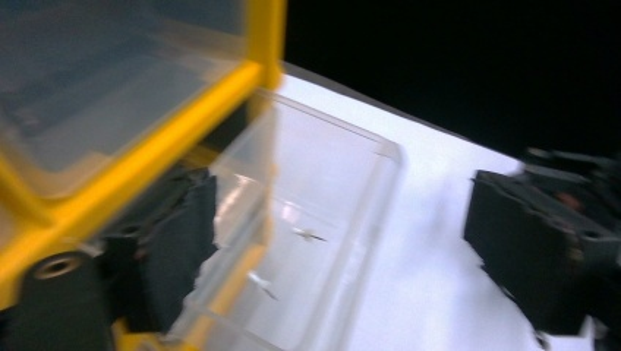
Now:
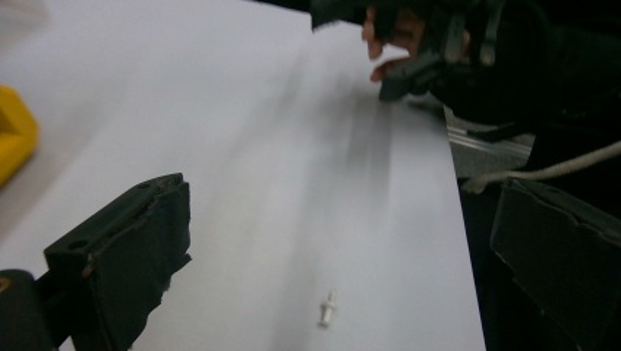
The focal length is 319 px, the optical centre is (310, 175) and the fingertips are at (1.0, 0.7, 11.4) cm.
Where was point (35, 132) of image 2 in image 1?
[269, 241]
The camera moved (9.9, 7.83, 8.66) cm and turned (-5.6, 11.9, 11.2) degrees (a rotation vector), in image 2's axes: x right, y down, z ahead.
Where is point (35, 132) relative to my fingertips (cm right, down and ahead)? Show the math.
In image 1: (269, 241)
Lens distortion: small
Without the rotation = (269, 241) rotated by (5.6, -11.9, -11.2) degrees = (212, 225)
Shift in x = 212 - 35 = 177 px
Pixels from centre = 212 - 310 = -98 px
Depth = (focal length * move right - pixels from centre * move ahead) / shift = (319 * 9.9 - (-98) * 8.66) / 177 = (3158.1 - (-848.68)) / 177 = 4006.78 / 177 = 22.6 cm
Right of the camera: about -19.7 cm
Down from the camera: about -3.1 cm
Offset = (right, down, depth) - fingertips = (-19.7, -3.1, 22.6) - (1.0, 0.7, 11.4) = (-20.7, -3.8, 11.2) cm
Between the fingers? no
